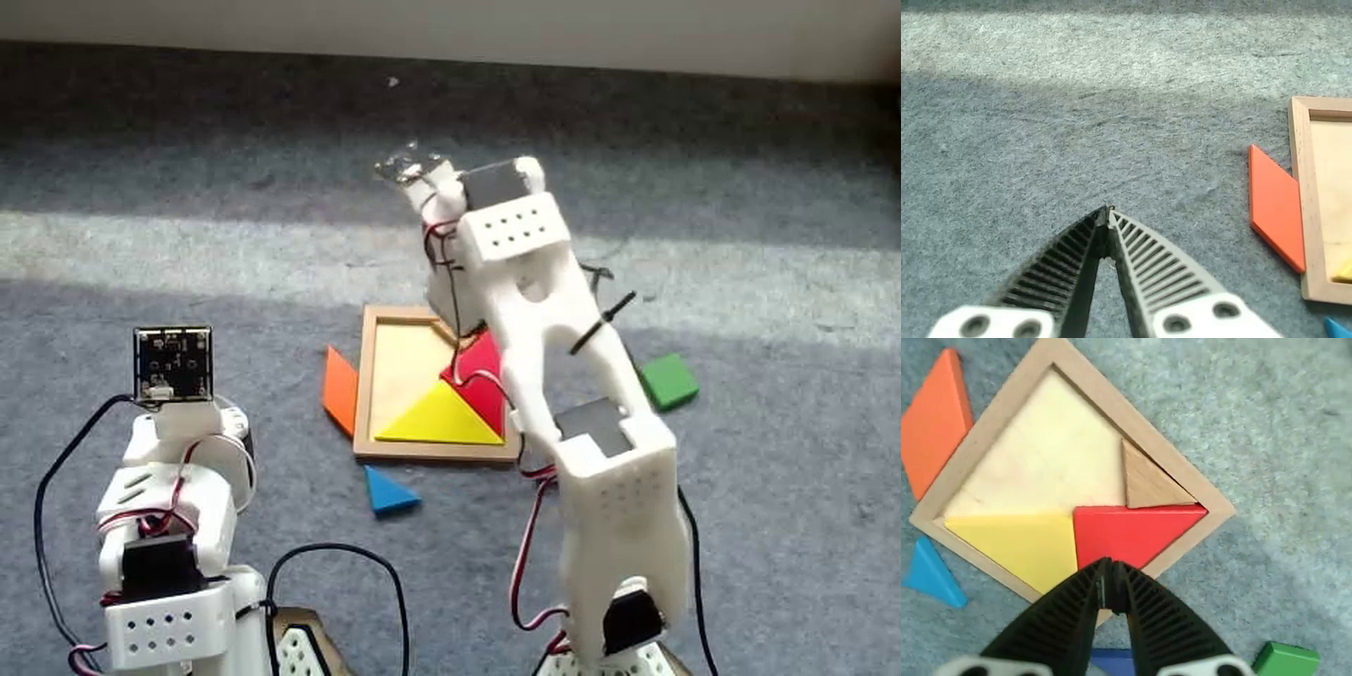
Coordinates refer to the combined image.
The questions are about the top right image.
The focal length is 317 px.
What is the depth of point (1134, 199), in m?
0.192
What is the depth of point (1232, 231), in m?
0.179
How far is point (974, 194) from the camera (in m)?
0.204
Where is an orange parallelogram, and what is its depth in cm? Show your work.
Pixel: (1276, 207)
Edge pixels: (1249, 211), (1300, 206)
Size in pixels = sqrt((1300 - 1249)^2 + (211 - 206)^2) = 51 px
Real size ≈ 2.7 cm
Distance = focal length * real size / size in pixels = 317 * 2.7 / 51 = 16.8 cm
